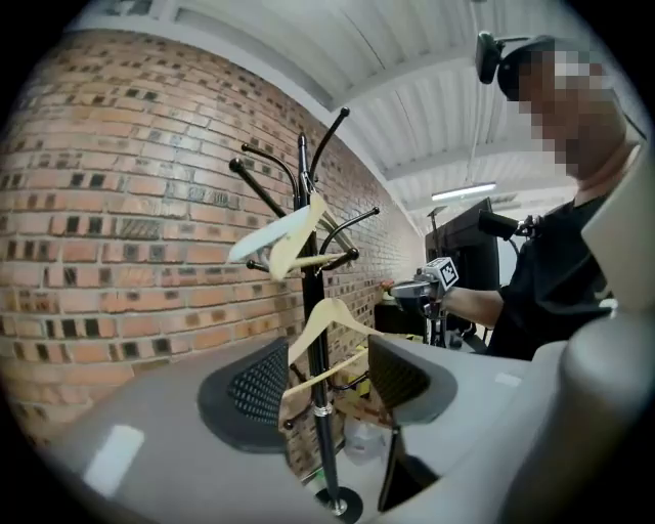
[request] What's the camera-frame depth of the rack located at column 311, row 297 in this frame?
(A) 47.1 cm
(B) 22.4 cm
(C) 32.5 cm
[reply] C
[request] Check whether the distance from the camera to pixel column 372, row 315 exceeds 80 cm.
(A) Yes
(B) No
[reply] A
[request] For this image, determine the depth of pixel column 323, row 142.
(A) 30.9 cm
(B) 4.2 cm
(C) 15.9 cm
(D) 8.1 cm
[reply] A
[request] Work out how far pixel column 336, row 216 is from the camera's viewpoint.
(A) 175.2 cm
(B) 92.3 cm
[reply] B
